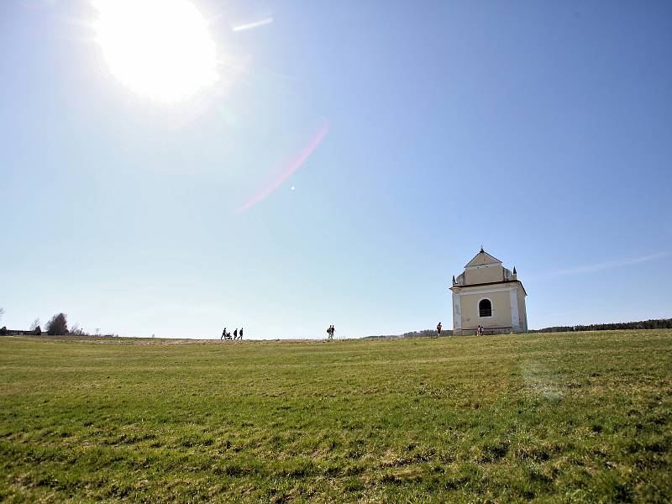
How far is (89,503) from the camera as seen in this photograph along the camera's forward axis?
8.52 metres

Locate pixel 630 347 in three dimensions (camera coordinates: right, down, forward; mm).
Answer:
(15627, 5060, 18812)

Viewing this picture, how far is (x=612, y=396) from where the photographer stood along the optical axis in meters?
11.3

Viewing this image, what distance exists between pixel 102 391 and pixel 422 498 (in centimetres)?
1871

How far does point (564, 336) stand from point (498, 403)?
19.5 metres

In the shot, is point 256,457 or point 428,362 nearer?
point 256,457

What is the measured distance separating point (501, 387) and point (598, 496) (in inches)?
301

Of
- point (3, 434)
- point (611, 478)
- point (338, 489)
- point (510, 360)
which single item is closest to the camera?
point (611, 478)

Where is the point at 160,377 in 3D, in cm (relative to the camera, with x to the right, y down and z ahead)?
(-1154, 824, 2325)

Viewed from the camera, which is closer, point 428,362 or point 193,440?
point 193,440

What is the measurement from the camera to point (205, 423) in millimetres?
13312

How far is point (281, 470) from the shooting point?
9305mm

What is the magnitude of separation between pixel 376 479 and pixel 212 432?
6.59 metres

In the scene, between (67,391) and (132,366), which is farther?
(132,366)

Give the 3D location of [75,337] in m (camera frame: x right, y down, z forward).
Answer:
(-52.94, 17.30, 71.94)

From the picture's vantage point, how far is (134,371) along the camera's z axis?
2608cm

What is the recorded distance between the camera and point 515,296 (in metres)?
42.9

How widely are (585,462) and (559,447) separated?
865mm

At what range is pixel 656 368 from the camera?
45.0 ft

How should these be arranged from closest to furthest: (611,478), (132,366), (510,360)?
(611,478) → (510,360) → (132,366)

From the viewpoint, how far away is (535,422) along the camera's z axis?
33.1 ft

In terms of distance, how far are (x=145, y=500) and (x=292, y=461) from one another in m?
3.61

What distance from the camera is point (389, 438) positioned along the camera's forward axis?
1056 centimetres
